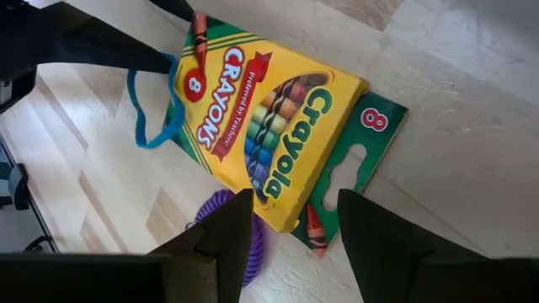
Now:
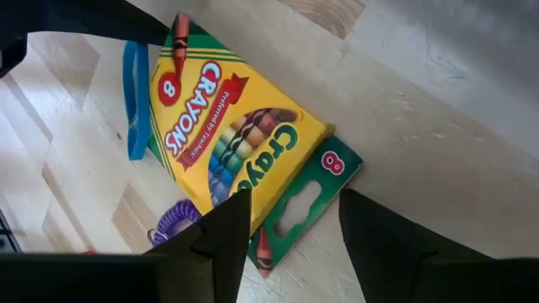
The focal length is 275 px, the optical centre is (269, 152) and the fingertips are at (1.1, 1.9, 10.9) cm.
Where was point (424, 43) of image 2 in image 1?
[475, 28]
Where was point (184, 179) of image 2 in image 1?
[220, 170]
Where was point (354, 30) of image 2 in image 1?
[394, 21]
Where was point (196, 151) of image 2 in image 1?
[229, 138]
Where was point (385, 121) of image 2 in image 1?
[432, 114]
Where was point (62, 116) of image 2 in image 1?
[96, 126]
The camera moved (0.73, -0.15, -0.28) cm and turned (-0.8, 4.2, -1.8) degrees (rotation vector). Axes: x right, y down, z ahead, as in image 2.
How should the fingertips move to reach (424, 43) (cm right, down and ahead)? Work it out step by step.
Match in image 1: (475, 28)
Lens distortion: small
Corrected for the turn = (475, 28) rotated by (0.8, -4.2, 1.8) degrees = (450, 36)
Parallax in x = 450 − 424 = 26 px
Pixels from centre = 450 − 269 = 181 px
Depth = (focal length × move right − pixels from centre × move ahead) ÷ parallax = (275 × 0.73 − 181 × (-0.28)) ÷ 26 = (200.75 − (-50.68)) ÷ 26 = 251.43 ÷ 26 = 9.7 cm
Right of the camera ≈ 5.6 cm
Down from the camera ≈ -3.9 cm
Offset = (right, down, depth) − fingertips = (5.6, -3.9, 9.7) − (1.1, 1.9, 10.9) = (4.5, -5.8, -1.2) cm
Between the fingers? no
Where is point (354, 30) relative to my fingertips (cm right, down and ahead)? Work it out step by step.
Match in image 1: (394, 21)
Lens distortion: small
Corrected for the turn = (394, 21) rotated by (0.8, -4.2, 1.8) degrees = (375, 24)
Parallax in x = 375 − 354 = 21 px
Pixels from centre = 375 − 269 = 106 px
Depth = (focal length × move right − pixels from centre × move ahead) ÷ parallax = (275 × 0.73 − 106 × (-0.28)) ÷ 21 = (200.75 − (-29.68)) ÷ 21 = 230.43 ÷ 21 = 11.0 cm
Right of the camera = (x − centre x) × depth ÷ focal length = (354 − 269) × 11.0 ÷ 275 = 3.4 cm
Down from the camera = (y − centre y) × depth ÷ focal length = (30 − 152) × 11.0 ÷ 275 = -4.9 cm
Offset = (right, down, depth) − fingertips = (3.4, -4.9, 11.0) − (1.1, 1.9, 10.9) = (2.3, -6.8, 0.1) cm
Between the fingers? no
